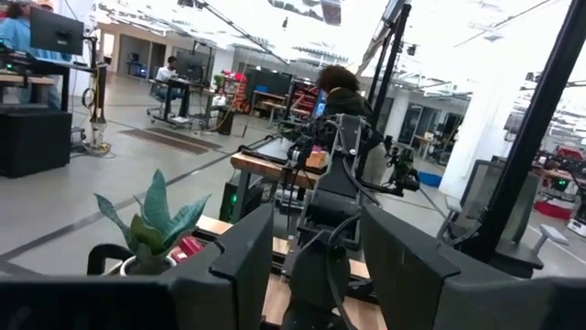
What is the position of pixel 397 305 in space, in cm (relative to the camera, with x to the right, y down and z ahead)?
(2.7, 3.6, 7.6)

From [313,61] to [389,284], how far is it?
553.2cm

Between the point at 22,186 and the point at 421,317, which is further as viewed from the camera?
the point at 22,186

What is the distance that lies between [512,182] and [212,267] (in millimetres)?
722

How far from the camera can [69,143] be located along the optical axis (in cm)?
312.4

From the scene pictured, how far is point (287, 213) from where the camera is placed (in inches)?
111.58

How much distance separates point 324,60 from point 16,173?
4.431 meters

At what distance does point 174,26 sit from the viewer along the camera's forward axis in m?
5.296

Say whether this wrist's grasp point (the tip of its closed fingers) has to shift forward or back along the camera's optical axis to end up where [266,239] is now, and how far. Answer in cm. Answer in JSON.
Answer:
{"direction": "back", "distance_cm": 2.3}

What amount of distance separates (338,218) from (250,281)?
0.356m

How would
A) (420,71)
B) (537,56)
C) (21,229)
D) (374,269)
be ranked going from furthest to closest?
(420,71) → (537,56) → (21,229) → (374,269)

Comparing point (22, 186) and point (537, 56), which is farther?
point (537, 56)

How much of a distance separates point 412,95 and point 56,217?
17.240 ft

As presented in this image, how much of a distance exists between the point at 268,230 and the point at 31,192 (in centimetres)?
326.5

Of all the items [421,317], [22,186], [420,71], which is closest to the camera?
[421,317]

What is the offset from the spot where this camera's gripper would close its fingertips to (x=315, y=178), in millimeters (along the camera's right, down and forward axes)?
(113, 46, 1672)

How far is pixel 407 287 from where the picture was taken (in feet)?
0.233

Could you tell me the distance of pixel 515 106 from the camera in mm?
4390

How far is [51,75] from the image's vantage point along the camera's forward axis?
3.271m

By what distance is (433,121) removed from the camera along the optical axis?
5328 mm

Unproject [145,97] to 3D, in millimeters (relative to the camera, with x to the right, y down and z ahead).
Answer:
(-2944, -1371, 5797)

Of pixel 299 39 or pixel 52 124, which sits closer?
pixel 52 124

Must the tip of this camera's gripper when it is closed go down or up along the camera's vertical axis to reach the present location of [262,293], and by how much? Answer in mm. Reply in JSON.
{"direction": "down", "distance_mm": 18}

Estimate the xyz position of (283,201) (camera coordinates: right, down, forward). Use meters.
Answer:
(-0.111, 0.329, 2.893)

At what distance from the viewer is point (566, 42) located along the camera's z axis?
55.0cm

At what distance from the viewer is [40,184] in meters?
2.632

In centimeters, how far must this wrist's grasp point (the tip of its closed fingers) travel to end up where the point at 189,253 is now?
64.5
